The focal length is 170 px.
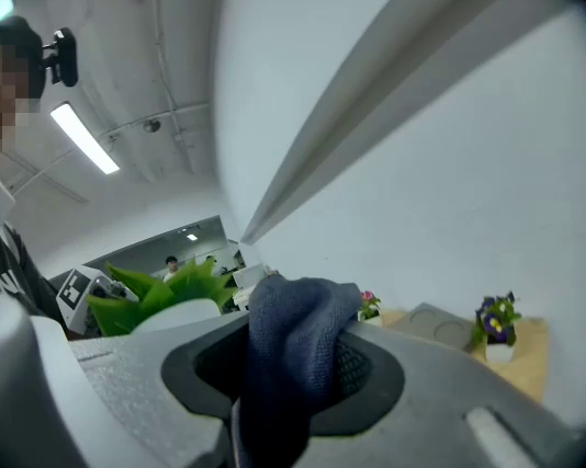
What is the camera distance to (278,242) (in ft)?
5.370

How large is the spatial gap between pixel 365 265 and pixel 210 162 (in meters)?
3.329

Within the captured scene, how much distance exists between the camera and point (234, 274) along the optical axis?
2.104 m

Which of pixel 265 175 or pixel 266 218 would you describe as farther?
pixel 266 218

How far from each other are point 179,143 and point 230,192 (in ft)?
4.701

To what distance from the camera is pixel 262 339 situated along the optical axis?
0.075m

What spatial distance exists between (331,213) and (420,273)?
456mm

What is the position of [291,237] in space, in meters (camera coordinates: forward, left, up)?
(1.304, 0.013, -0.026)

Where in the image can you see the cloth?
(291, 372)

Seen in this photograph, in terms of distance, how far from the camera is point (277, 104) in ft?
1.795

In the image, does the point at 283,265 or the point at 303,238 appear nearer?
the point at 303,238

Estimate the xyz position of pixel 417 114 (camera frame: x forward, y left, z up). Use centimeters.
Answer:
(31.8, -32.7, 30.9)

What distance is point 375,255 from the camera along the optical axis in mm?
632

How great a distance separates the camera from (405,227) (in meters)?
0.482

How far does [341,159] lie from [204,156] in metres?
2.933

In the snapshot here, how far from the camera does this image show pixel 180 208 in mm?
2808

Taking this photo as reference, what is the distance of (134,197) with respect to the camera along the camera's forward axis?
2.440m

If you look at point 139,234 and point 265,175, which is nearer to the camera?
point 265,175
